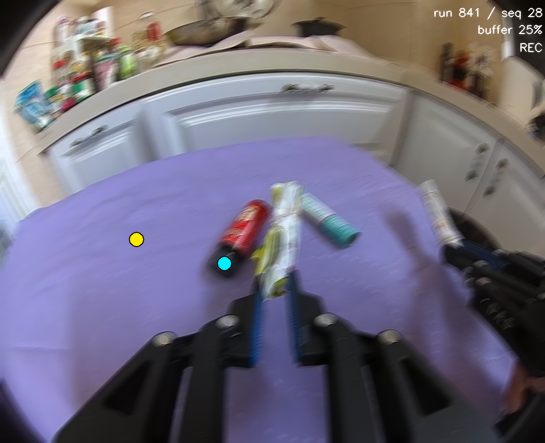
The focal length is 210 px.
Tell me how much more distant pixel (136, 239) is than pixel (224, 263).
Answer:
1.4 inches
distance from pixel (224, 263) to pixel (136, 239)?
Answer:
4.5 inches
